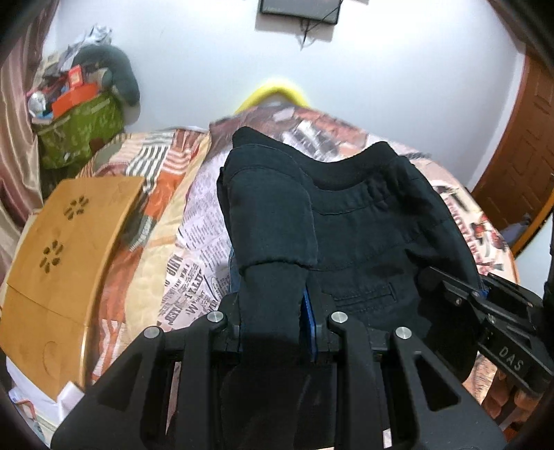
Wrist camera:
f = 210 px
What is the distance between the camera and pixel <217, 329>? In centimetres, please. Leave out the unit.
7.0
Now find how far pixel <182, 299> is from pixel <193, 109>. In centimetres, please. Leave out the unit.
119.3
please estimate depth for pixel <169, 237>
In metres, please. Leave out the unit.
0.284
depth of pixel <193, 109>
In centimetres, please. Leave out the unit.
105.4
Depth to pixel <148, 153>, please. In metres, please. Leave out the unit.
0.534
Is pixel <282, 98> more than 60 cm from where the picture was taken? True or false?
true
